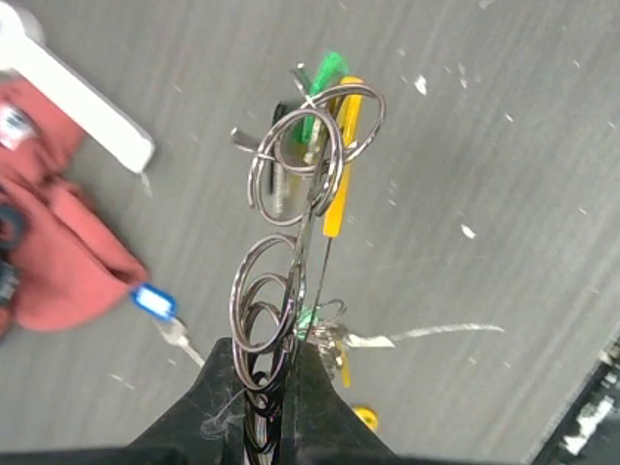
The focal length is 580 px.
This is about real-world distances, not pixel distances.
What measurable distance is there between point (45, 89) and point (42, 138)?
42 mm

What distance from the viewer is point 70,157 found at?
0.52 meters

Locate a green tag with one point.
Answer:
(318, 76)

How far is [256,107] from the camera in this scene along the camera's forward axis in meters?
0.46

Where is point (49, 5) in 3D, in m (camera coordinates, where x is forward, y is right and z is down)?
(0.516, -0.232, -0.202)

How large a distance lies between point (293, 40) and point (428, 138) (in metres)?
0.12

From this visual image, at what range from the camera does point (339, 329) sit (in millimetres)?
442

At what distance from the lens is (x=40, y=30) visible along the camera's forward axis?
517 millimetres

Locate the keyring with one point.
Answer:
(268,298)

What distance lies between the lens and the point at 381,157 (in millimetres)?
429

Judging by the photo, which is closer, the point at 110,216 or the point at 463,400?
the point at 463,400

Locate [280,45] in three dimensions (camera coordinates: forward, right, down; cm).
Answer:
(44.8, -2.3, -14.0)

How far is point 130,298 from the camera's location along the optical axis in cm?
51.2

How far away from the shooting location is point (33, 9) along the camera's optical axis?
522 millimetres

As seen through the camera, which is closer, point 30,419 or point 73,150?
point 73,150

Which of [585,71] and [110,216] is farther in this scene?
[110,216]

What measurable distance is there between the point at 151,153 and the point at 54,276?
0.15 meters

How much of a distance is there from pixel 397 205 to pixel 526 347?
0.13 meters

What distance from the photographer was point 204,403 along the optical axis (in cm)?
9.5

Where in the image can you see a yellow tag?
(339, 196)
